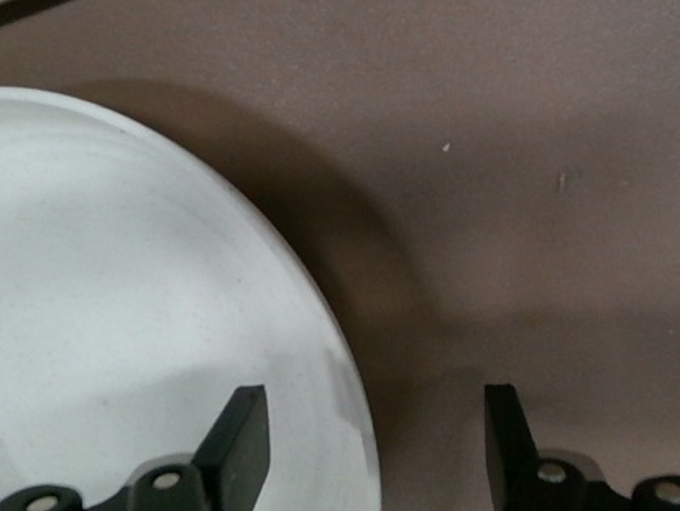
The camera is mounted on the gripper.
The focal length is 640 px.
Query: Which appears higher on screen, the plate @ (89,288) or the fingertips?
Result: The plate @ (89,288)
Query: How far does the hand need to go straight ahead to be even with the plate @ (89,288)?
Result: Roughly 1.1 in
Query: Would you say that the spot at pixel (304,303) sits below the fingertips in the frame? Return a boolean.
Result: False
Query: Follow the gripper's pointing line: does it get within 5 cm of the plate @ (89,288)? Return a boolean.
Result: False
